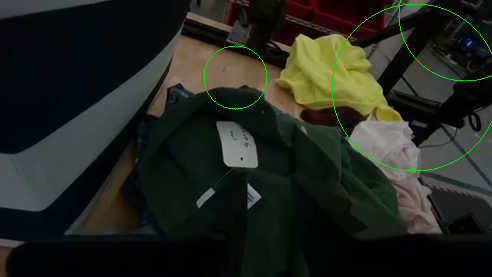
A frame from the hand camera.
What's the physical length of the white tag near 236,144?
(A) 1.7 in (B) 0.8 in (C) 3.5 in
A

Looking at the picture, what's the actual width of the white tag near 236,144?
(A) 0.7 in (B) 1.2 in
B

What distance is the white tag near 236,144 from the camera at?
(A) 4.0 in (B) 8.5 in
B

